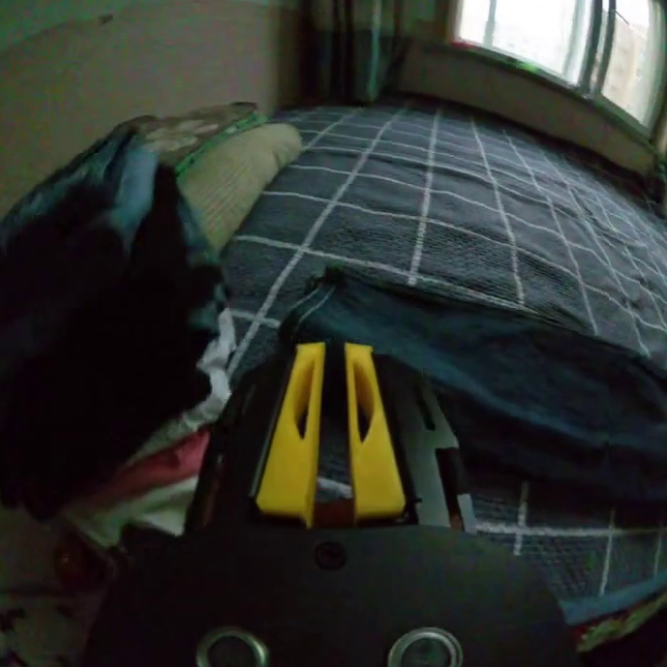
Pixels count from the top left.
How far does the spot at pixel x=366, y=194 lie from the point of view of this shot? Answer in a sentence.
Seen from the camera, the spot at pixel x=366, y=194 lies at a depth of 75.1 cm.
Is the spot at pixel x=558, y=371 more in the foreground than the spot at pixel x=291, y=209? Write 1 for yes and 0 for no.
1
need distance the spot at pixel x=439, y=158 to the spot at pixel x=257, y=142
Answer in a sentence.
The spot at pixel x=439, y=158 and the spot at pixel x=257, y=142 are 75.0 cm apart.
